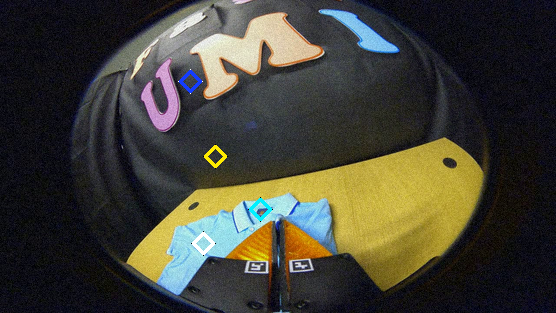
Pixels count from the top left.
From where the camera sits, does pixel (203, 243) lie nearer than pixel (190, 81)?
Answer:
Yes.
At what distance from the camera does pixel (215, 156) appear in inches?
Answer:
About 17.5 inches.
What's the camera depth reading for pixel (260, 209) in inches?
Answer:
About 12.8 inches.
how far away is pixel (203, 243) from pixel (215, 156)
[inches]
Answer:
About 12.6 inches.
